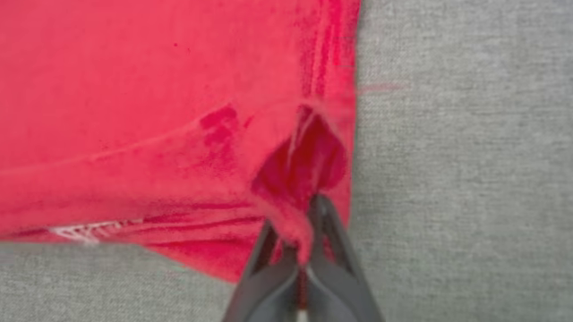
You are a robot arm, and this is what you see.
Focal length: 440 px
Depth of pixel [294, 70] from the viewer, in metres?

0.163 m.

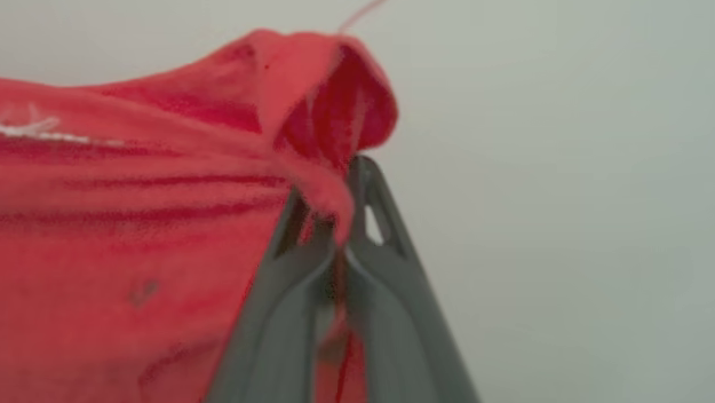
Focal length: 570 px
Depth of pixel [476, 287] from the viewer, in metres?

0.336 m.

